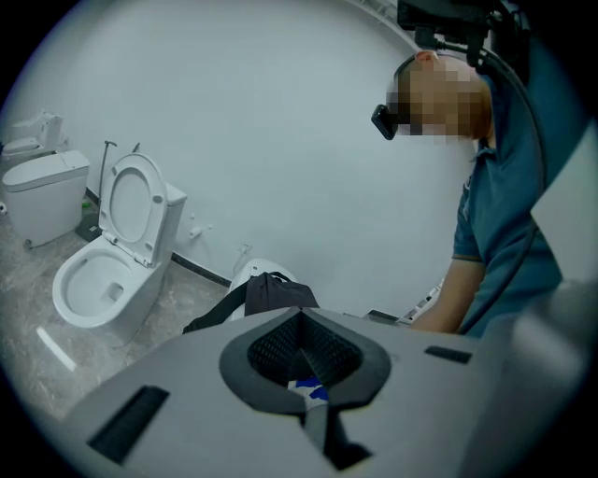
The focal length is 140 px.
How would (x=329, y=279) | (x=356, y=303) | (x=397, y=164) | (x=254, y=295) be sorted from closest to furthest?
(x=254, y=295) < (x=397, y=164) < (x=329, y=279) < (x=356, y=303)

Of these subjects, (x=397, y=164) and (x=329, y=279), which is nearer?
(x=397, y=164)

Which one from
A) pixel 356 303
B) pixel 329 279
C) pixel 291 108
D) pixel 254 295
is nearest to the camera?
pixel 254 295

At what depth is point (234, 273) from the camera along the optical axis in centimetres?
105.8

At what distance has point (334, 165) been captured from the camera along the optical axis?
79.9cm

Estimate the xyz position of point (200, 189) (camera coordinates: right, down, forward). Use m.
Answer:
(-0.625, -0.320, 0.769)

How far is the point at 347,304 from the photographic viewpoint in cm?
138.7

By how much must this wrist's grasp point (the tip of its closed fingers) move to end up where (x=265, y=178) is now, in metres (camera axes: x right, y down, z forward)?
(-0.203, -0.416, 0.687)

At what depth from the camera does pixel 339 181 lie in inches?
33.20

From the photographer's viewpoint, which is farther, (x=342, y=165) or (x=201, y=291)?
(x=201, y=291)

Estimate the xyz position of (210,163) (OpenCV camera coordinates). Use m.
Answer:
(-0.532, -0.457, 0.717)

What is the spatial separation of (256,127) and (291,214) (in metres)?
0.568

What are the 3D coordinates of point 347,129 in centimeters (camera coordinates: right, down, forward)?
(29.7, -67.1, 70.8)

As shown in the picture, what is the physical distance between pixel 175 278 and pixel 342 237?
1.315 metres

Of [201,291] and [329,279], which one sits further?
[329,279]

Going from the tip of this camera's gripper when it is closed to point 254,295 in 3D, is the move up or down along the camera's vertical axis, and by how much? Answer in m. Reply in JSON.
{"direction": "down", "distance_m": 0.153}

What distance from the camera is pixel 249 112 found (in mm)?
620

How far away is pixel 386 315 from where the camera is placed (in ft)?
5.328

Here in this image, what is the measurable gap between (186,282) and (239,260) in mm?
475

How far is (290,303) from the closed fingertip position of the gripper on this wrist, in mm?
440

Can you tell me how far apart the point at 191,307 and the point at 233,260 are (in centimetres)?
46.4

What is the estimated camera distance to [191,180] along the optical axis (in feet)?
2.416

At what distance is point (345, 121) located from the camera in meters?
0.687

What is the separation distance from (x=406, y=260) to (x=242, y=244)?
1518 millimetres

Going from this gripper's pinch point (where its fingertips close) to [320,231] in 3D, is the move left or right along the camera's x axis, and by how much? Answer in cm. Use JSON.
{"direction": "right", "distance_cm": 14.3}

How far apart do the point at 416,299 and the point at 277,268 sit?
208.5 centimetres

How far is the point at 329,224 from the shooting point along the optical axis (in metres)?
0.962
